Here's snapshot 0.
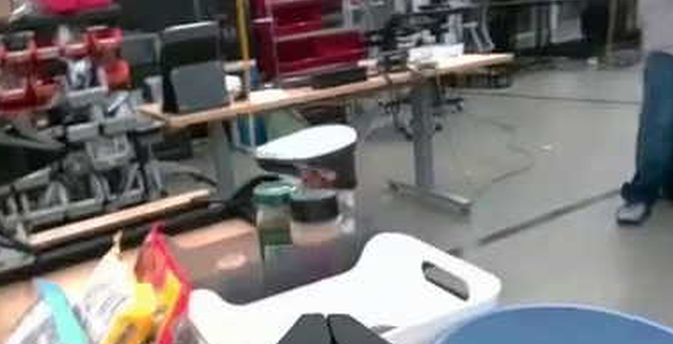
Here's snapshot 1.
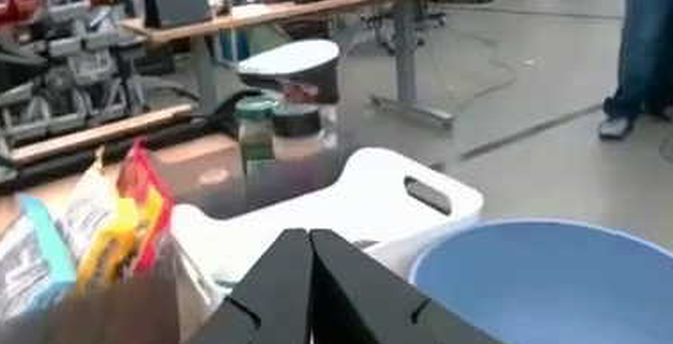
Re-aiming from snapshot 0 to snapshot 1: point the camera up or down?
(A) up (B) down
(B)
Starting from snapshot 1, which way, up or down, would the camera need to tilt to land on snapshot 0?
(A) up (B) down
(A)
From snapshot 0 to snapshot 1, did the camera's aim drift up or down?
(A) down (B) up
(A)
